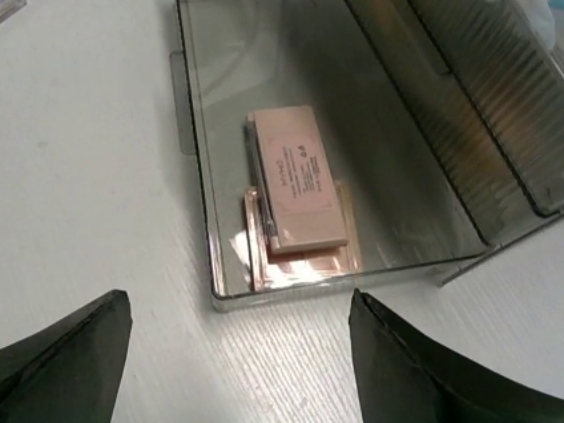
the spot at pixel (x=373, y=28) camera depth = 33.0 cm
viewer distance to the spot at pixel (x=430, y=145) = 31.4 cm
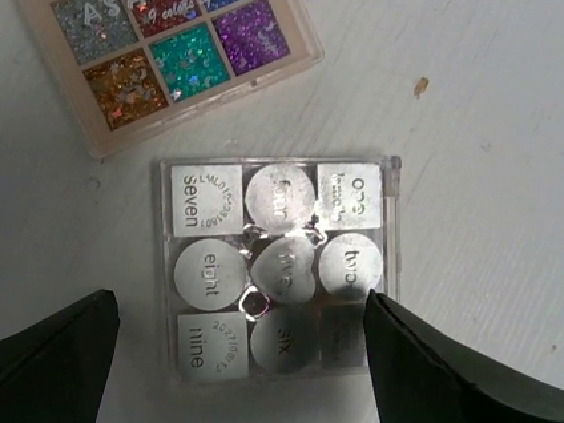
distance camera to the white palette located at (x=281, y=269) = 14.9 cm
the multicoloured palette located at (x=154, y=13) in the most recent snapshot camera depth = 14.5 cm
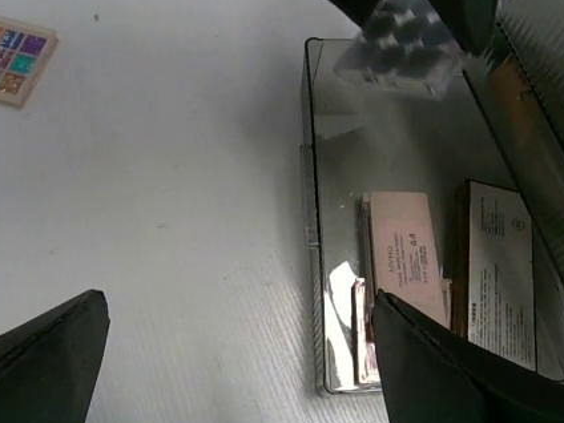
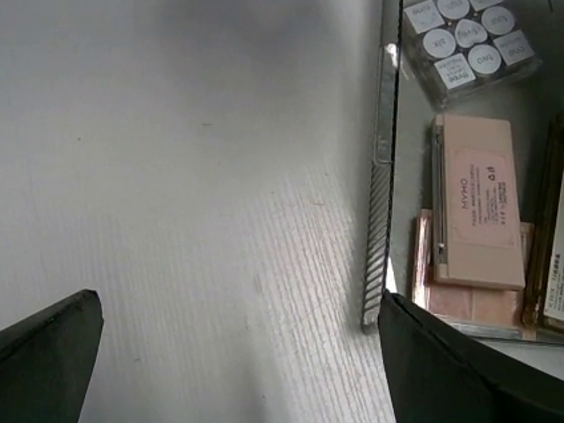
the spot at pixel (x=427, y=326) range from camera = 11.7 cm
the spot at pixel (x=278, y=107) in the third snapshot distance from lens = 40.9 cm
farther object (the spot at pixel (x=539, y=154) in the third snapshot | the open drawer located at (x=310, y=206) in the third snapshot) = The open drawer located at (x=310, y=206) in the third snapshot
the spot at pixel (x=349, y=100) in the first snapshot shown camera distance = 38.4 cm
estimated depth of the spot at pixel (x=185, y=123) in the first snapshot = 35.9 cm
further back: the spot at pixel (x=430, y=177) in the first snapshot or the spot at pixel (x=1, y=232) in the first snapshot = The spot at pixel (x=430, y=177) in the first snapshot
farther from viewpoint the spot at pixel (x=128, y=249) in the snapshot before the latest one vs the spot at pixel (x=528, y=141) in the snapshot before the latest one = The spot at pixel (x=128, y=249) in the snapshot before the latest one
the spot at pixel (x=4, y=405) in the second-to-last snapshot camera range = 8.7 cm
